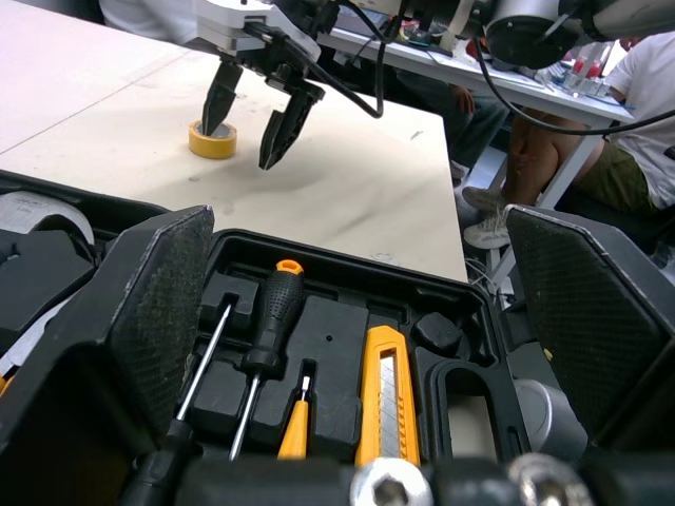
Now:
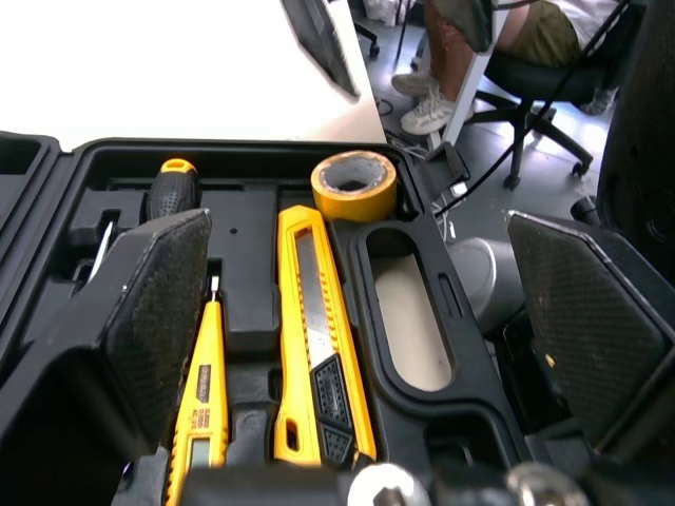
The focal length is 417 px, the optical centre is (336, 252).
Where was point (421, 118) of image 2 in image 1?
[484, 233]
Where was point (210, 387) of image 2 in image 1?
hidden
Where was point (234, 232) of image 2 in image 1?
[330, 339]
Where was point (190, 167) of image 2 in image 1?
[300, 269]
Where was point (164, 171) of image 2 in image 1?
[279, 269]
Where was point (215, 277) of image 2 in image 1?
[307, 377]
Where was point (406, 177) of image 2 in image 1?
[486, 321]
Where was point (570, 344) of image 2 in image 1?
on the gripper
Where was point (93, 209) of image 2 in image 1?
[217, 290]
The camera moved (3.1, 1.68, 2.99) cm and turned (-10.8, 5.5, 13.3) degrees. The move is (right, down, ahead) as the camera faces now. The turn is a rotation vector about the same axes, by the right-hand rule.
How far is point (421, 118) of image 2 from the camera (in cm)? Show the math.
Match in image 1: (484, 233)
Lens distortion: small
Corrected for the turn = (484, 233) rotated by (10.8, -5.5, -13.3) degrees = (427, 125)
Disparity in y = 125 - 118 = 7 px, too small to triangulate
Depth ≈ 144.0 cm
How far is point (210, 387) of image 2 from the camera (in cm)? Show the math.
Match in image 1: hidden, so can't triangulate
Depth ≈ 15.6 cm
